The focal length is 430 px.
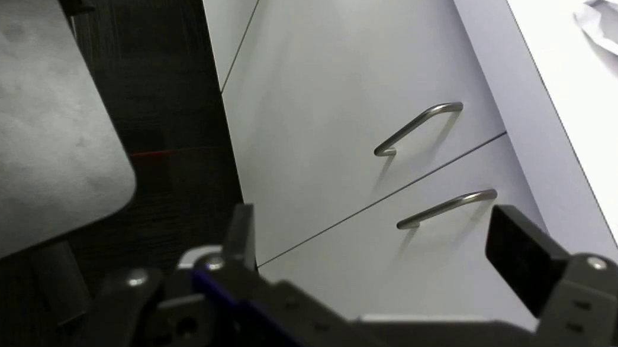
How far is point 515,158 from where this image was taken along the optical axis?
1.124 feet

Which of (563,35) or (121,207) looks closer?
(121,207)

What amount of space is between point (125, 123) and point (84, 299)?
477 mm

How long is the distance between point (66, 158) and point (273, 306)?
20.4cm

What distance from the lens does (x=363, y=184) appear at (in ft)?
1.81

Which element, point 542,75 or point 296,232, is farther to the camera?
point 296,232

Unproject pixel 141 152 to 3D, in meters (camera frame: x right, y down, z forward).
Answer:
(-0.450, -0.057, 1.148)

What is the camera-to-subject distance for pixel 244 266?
115 millimetres

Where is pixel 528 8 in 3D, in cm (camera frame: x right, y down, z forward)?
(15.3, -11.6, 31.2)

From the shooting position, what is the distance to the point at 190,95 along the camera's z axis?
4.102 feet

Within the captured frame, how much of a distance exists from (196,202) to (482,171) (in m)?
0.91

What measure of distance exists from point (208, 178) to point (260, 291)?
113.4 centimetres

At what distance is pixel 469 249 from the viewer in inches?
15.96

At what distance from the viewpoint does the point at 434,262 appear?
1.483 ft

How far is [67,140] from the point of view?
0.805ft

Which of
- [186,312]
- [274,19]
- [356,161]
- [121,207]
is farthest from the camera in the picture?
[274,19]

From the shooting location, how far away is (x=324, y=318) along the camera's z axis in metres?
0.09
